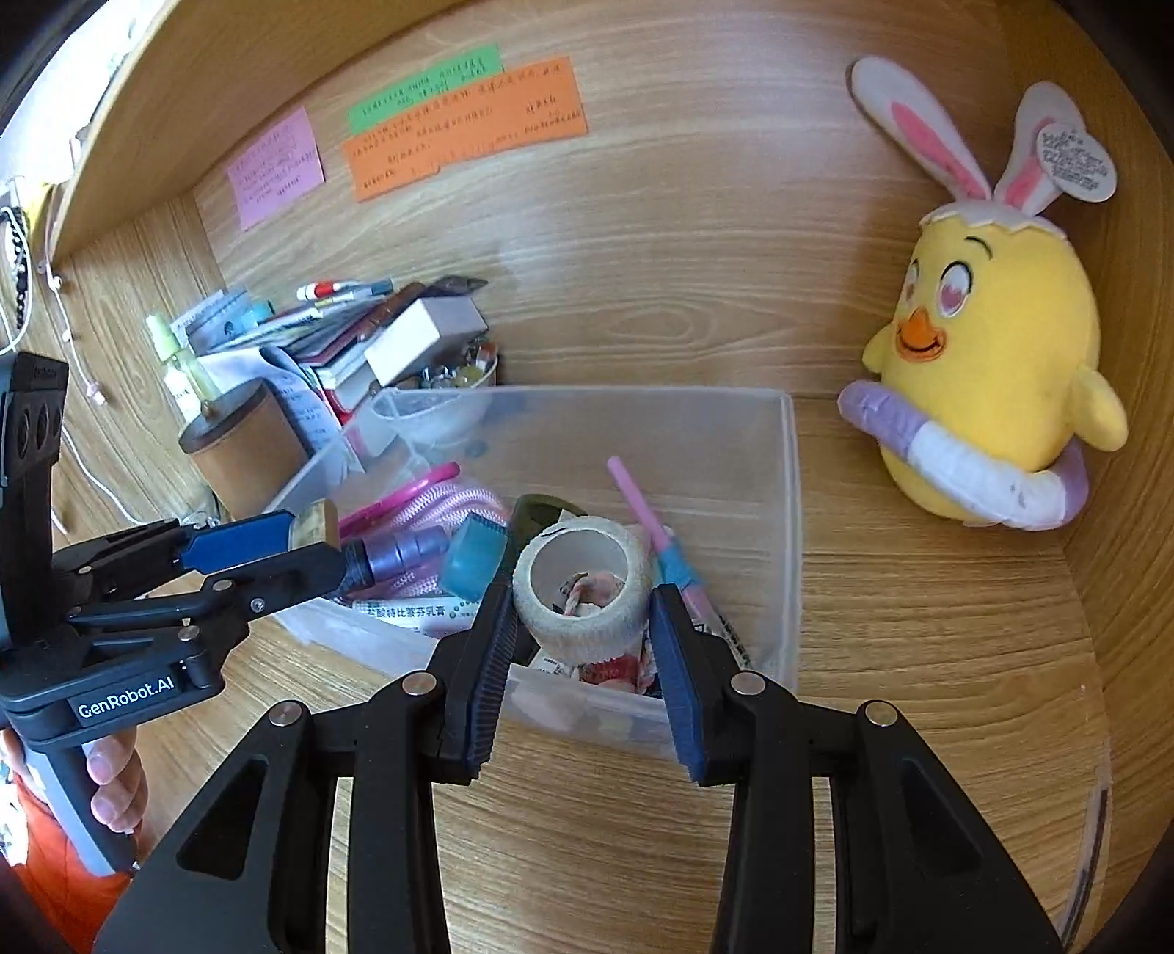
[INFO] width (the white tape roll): 3.6 cm
